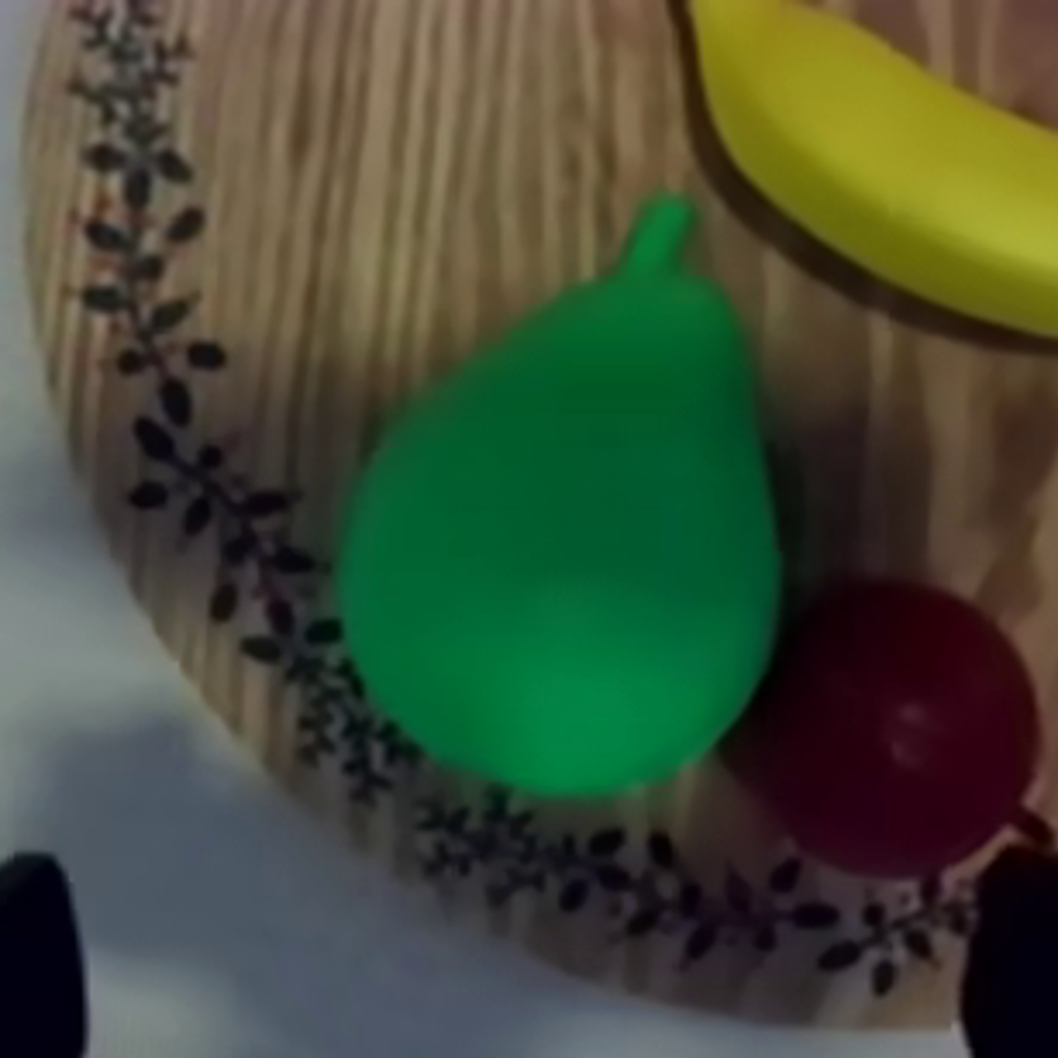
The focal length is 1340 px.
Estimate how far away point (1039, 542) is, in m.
0.239
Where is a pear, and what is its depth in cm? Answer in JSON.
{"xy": [563, 553], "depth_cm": 18.9}
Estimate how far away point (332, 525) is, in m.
0.242
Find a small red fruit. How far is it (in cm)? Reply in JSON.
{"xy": [890, 718], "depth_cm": 20.7}
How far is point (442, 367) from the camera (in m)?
0.236
